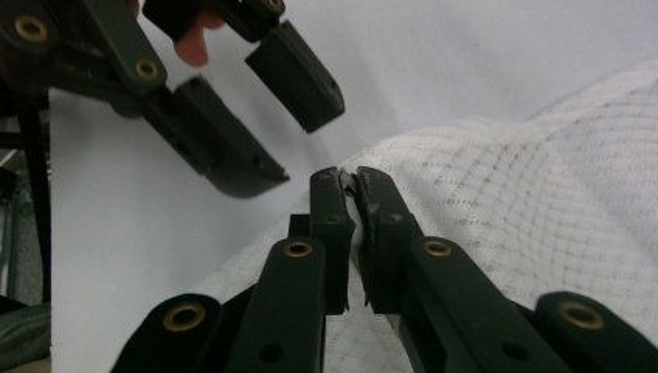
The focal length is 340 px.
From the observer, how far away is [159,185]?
0.184m

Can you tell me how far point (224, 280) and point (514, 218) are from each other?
123mm

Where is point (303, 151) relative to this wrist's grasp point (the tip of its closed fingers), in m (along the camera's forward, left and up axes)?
(0.063, 0.022, 0.024)

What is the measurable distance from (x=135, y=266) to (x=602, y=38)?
26.1 centimetres

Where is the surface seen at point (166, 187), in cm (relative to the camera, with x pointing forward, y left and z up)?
(18.2, 8.7, -0.1)

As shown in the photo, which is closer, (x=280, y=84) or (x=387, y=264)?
(x=387, y=264)

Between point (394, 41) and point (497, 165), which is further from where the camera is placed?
point (394, 41)

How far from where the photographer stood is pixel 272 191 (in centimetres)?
16.8

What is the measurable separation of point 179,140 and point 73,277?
0.125 metres

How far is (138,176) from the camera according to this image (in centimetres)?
19.0

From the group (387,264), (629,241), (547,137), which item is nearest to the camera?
(387,264)

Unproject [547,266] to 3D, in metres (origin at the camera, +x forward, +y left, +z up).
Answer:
(0.119, -0.078, -0.029)

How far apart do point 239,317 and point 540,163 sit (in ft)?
0.463

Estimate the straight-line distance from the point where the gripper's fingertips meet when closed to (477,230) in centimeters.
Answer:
4.7

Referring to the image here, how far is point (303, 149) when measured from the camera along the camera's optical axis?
17.6cm

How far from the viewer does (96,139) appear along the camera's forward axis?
209mm

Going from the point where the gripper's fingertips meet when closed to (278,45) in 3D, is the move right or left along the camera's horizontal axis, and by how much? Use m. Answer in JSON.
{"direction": "left", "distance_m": 0.027}

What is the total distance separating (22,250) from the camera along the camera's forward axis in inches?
42.06

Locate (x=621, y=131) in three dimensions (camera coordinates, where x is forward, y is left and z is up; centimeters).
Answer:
(14.2, -12.4, 2.3)

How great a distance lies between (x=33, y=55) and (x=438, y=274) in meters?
0.099

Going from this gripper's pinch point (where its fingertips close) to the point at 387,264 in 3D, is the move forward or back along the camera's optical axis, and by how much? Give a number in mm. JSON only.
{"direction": "back", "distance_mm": 39}

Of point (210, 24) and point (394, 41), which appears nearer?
point (210, 24)

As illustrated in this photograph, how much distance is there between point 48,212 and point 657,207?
0.991ft

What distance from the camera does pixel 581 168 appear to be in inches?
5.51

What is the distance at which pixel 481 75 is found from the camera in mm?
175

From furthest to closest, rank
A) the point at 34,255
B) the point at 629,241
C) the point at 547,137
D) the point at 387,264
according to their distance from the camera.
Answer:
the point at 34,255 → the point at 547,137 → the point at 629,241 → the point at 387,264

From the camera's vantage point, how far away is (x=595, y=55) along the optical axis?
0.167 meters
